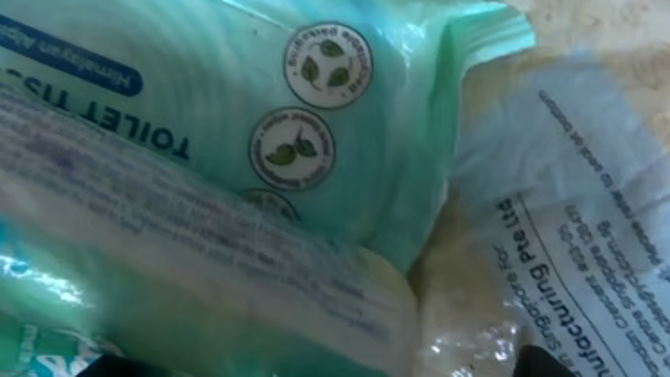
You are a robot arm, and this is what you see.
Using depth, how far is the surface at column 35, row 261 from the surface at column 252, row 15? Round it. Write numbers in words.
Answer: two inches
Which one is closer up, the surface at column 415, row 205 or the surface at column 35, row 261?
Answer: the surface at column 35, row 261
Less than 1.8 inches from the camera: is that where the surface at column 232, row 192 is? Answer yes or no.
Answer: no
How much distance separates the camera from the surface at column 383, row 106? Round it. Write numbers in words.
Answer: four inches
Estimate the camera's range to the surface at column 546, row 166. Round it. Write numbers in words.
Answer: four inches
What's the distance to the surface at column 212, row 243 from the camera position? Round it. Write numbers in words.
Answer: three inches
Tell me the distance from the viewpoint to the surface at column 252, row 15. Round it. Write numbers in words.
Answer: four inches
